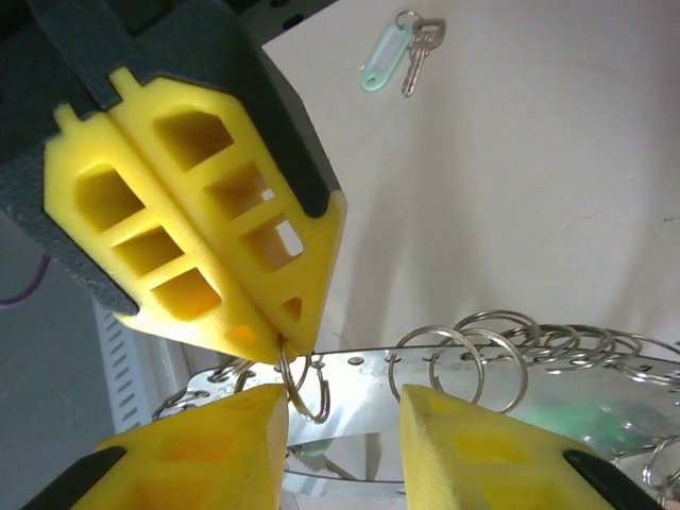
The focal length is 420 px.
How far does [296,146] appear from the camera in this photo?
0.073 metres

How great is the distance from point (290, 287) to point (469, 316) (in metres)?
0.145

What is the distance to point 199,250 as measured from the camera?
7.9 centimetres

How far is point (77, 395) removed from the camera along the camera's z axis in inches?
13.35

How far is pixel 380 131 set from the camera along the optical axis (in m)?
0.260

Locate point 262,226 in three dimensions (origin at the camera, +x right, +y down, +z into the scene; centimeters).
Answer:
(-1.5, -0.5, 8.2)

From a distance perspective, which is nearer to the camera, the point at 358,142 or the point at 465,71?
the point at 465,71

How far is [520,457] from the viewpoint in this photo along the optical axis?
0.214 ft

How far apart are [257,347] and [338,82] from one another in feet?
0.793

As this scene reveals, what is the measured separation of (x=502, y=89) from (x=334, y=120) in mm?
107

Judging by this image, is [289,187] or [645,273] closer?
[289,187]

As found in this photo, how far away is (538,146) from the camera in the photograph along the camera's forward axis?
21.1 centimetres

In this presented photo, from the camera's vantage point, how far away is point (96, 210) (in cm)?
7.7

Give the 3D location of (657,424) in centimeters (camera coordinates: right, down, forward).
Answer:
(13.0, 6.9, 16.8)

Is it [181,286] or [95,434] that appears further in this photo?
[95,434]

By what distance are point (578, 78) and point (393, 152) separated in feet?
0.334

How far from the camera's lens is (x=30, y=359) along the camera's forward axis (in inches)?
15.16
